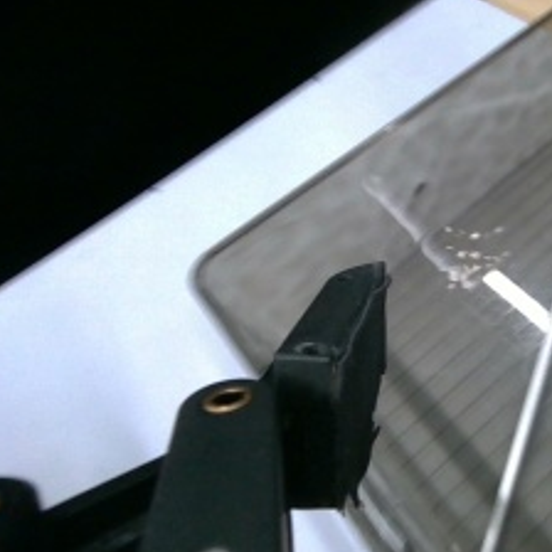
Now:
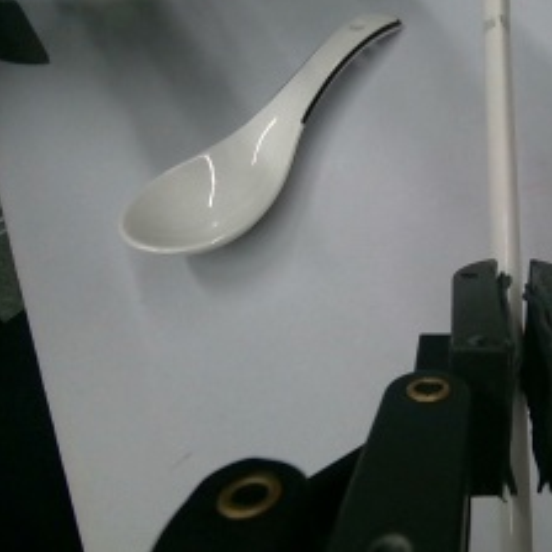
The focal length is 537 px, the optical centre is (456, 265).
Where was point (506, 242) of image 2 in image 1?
moved
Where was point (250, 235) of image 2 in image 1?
out of view
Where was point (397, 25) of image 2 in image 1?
out of view
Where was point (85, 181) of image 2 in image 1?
out of view
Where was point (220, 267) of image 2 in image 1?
out of view
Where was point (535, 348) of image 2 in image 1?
on the gripper
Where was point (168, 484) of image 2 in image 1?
out of view
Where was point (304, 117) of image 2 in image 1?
out of view
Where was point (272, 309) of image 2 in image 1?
out of view
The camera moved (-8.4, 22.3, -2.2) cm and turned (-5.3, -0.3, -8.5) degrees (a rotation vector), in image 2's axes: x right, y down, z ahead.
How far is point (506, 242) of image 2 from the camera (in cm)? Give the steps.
Same point in image 1: it moved, so can't triangulate
Depth by eye: about 10.7 cm
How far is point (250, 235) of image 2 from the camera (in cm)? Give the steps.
Same point in image 1: out of view, so can't triangulate
Depth by eye: about 18.3 cm
